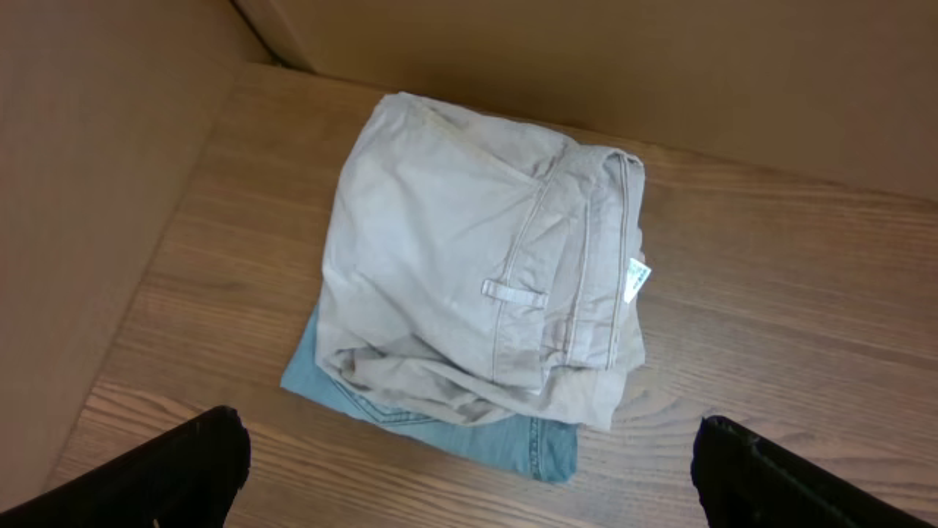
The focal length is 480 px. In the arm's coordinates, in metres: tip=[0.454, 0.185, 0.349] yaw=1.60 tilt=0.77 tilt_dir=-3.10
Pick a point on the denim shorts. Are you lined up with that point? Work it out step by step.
Denim shorts: pixel (438, 429)
Going straight down, the gripper lands at: (473, 424)
Error right in the picture ≈ -0.029 m
Error up in the picture ≈ -0.004 m
Picture right, in the arm's axes = (cos(yaw), sin(yaw)) = (cos(1.60), sin(1.60)) = (-0.029, 1.000)
Picture up, in the arm's axes = (-sin(yaw), cos(yaw)) = (-1.000, -0.029)
Move = error right × picture right + error up × picture up = -0.029 × (-0.029, 1.000) + (-0.004) × (-1.000, -0.029) = (0.005, -0.029) m
New position = tip + move = (0.454, 0.185) + (0.005, -0.029) = (0.459, 0.156) m
Length of the move = √(0.005² + (-0.029)²) = 0.029 m
Lined up (within 0.02 m)? 0.029 ≥ 0.02, so no
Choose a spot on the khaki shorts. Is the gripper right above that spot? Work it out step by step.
Khaki shorts: pixel (469, 279)
Going straight down, the gripper lands at: (473, 424)
Error right in the picture ≈ -0.004 m
Error up in the picture ≈ 0.116 m
Picture right, in the arm's axes = (cos(yaw), sin(yaw)) = (cos(1.60), sin(1.60)) = (-0.029, 1.000)
Picture up, in the arm's axes = (-sin(yaw), cos(yaw)) = (-1.000, -0.029)
Move = error right × picture right + error up × picture up = -0.004 × (-0.029, 1.000) + 0.116 × (-1.000, -0.029) = (-0.116, -0.007) m
New position = tip + move = (0.454, 0.185) + (-0.116, -0.007) = (0.338, 0.178) m
Length of the move = √((-0.116)² + (-0.007)²) = 0.116 m
Lined up (within 0.02 m)? 0.116 ≥ 0.02, so no
